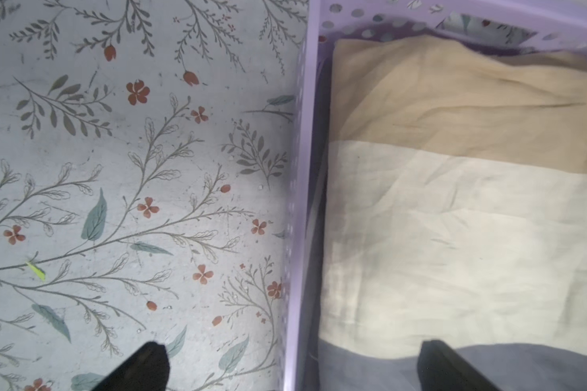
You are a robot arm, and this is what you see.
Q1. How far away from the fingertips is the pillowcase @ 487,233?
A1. Approximately 4.8 in

